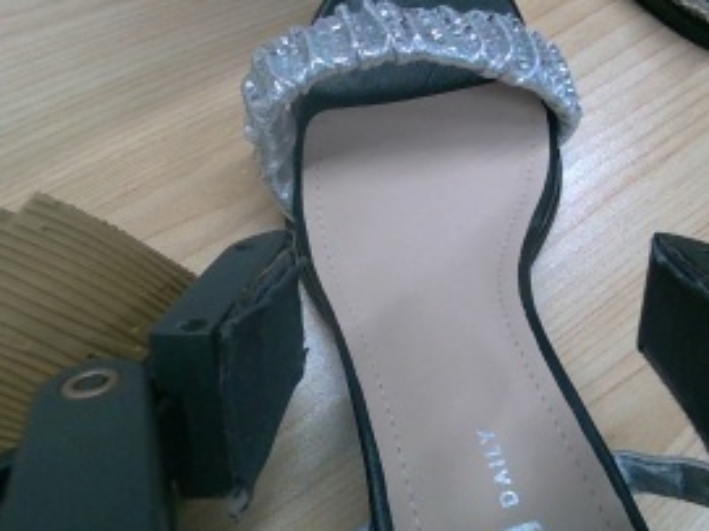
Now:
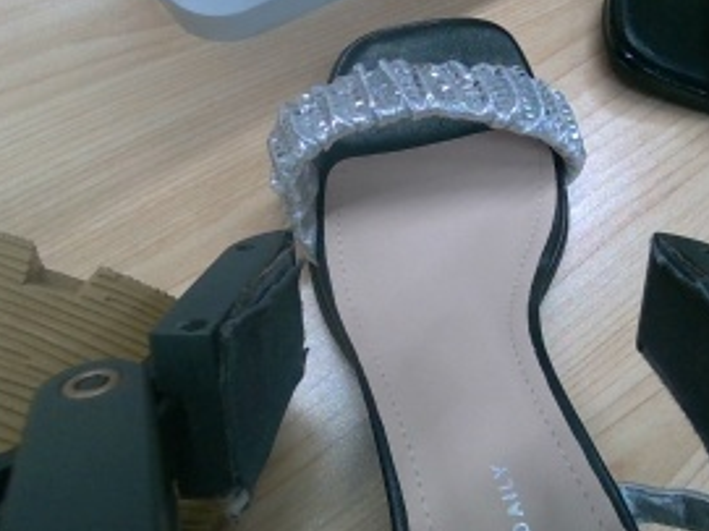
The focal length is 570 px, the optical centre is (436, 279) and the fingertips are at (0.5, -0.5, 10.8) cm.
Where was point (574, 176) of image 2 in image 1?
[568, 135]
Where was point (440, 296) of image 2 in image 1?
[426, 257]
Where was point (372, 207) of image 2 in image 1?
[355, 162]
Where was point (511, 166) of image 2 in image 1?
[502, 122]
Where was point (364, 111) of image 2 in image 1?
[347, 51]
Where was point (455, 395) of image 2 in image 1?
[440, 359]
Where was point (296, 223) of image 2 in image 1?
[272, 174]
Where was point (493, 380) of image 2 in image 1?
[481, 343]
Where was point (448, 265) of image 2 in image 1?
[434, 224]
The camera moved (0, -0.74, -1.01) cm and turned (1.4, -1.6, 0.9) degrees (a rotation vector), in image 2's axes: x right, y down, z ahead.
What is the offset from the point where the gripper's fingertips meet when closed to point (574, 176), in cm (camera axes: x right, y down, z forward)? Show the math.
Match in image 1: (568, 135)
Lens distortion: small
With the camera's turn undone = (568, 135) rotated by (-1.4, 1.6, -0.9) degrees = (582, 147)
Shift in y = 147 - 176 = -29 px
Pixels from centre = 147 - 279 = -132 px
Depth = (focal length * move down - pixels from centre * move ahead) / shift = (570 * (-0.74) - (-132) * (-1.01)) / (-29) = (-421.8 - 133.32) / (-29) = -555.12 / (-29) = 19.1 cm
Right of the camera = (x - centre x) * depth / focal length = (574 - 436) * 19.1 / 570 = 4.6 cm
Down from the camera = (y - centre y) * depth / focal length = (176 - 279) * 19.1 / 570 = -3.5 cm
Offset = (right, down, depth) - fingertips = (4.6, -3.5, 19.1) - (0.5, -0.5, 10.8) = (4.1, -3.0, 8.3) cm
Between the fingers? no
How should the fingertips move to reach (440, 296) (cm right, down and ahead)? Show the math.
Match in image 1: (426, 257)
Lens distortion: small
With the camera's turn undone = (426, 257) rotated by (-1.4, 1.6, -0.9) degrees = (442, 271)
Shift in y = 271 - 296 = -25 px
Pixels from centre = 271 - 279 = -8 px
Depth = (focal length * move down - pixels from centre * move ahead) / shift = (570 * (-0.74) - (-8) * (-1.01)) / (-25) = (-421.8 - 8.08) / (-25) = -429.88 / (-25) = 17.2 cm
Right of the camera = (x - centre x) * depth / focal length = (440 - 436) * 17.2 / 570 = 0.1 cm
Down from the camera = (y - centre y) * depth / focal length = (296 - 279) * 17.2 / 570 = 0.5 cm
Offset = (right, down, depth) - fingertips = (0.1, 0.5, 17.2) - (0.5, -0.5, 10.8) = (-0.4, 1.0, 6.4) cm
Between the fingers? no
